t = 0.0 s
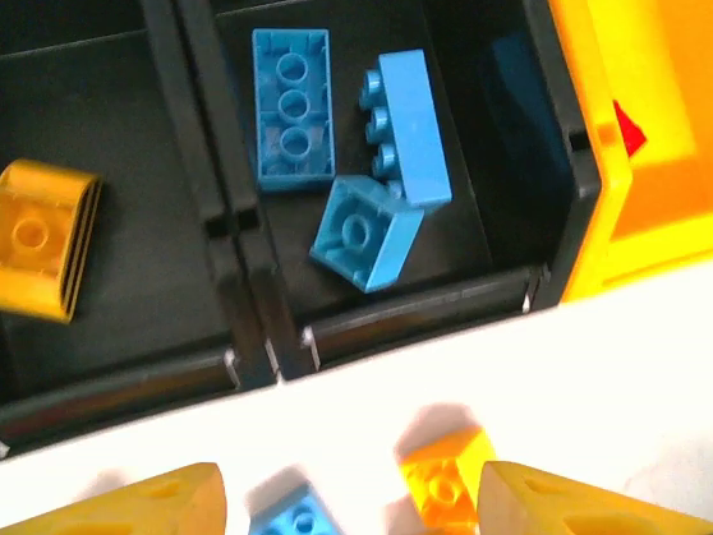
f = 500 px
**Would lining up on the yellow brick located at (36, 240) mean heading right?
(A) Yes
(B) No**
(B) No

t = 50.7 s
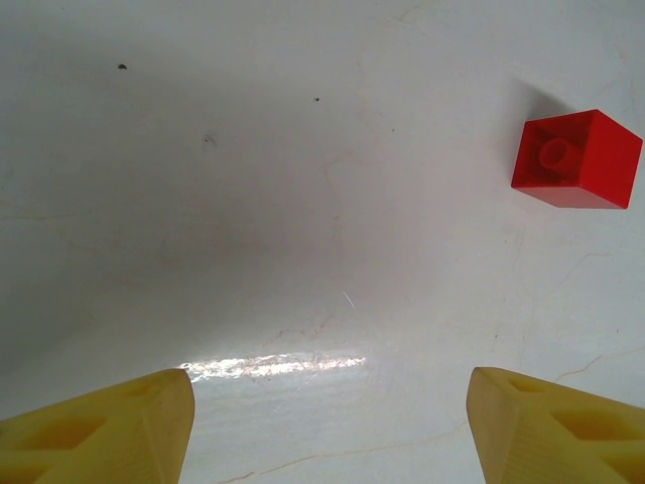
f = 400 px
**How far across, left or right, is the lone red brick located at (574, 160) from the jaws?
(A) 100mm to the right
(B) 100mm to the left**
(A) 100mm to the right

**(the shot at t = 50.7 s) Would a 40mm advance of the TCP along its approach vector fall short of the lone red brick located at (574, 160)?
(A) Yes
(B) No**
(A) Yes

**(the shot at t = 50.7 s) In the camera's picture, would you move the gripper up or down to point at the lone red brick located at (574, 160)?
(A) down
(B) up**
(B) up

